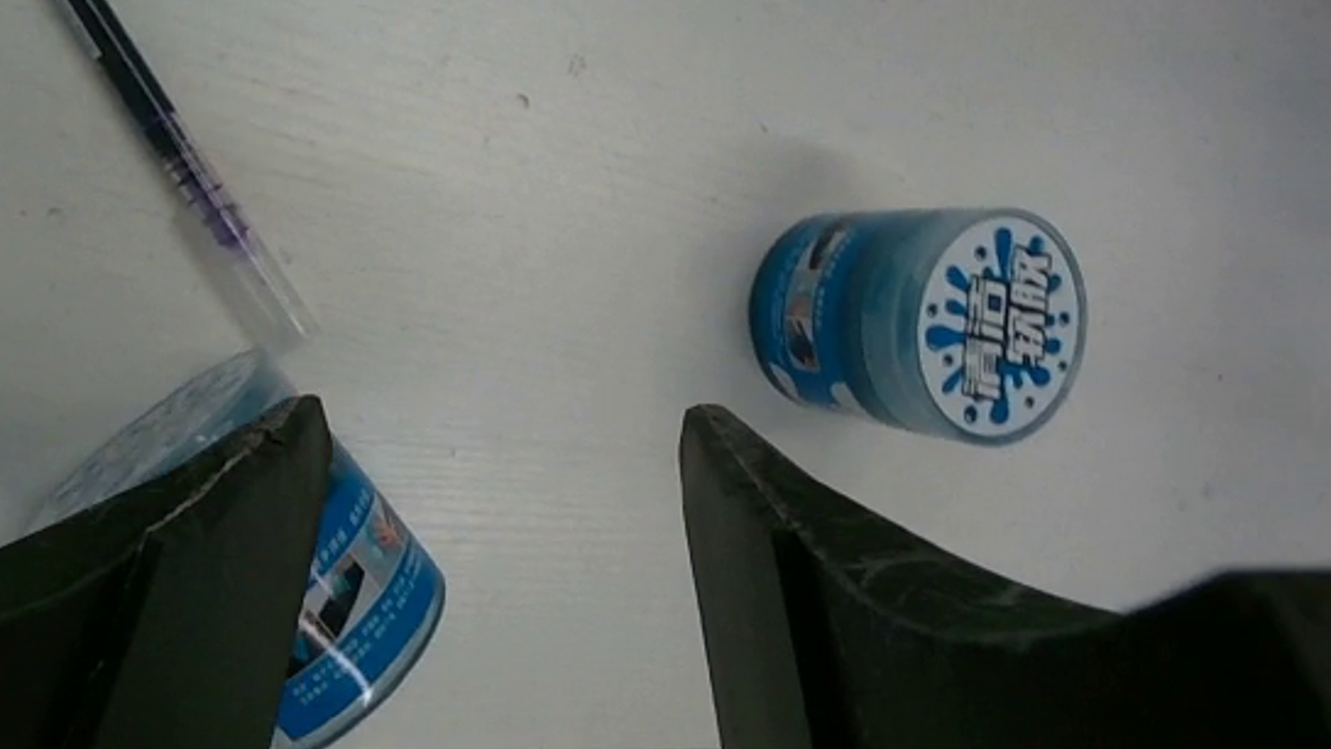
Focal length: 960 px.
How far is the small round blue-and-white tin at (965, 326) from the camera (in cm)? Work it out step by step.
Real size ≈ 9.1 cm
Edge pixels: (752, 326), (1085, 326)
Apparent size = 1085 - 752 = 333 px
Distance = focal length × real size / apparent size = 960 × 9.1 / 333 = 26.2 cm
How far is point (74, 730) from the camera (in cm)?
6.9
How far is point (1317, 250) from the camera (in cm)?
41.5
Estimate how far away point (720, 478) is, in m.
0.11
